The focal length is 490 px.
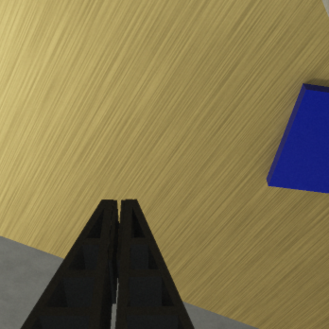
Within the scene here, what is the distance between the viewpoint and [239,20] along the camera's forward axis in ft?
1.021

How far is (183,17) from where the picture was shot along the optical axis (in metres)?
0.309

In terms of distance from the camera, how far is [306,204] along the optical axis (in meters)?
0.410

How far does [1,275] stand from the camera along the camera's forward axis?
1.596 m

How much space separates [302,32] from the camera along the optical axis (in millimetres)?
317

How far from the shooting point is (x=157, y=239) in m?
0.433

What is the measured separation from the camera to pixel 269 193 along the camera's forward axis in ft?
1.316

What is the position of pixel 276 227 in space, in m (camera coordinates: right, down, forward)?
(0.096, 0.054, 0.425)

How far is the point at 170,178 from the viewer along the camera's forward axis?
390 millimetres

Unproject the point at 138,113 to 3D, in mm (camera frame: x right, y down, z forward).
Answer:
(-19, -37, 352)

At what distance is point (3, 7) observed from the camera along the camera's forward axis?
0.302m
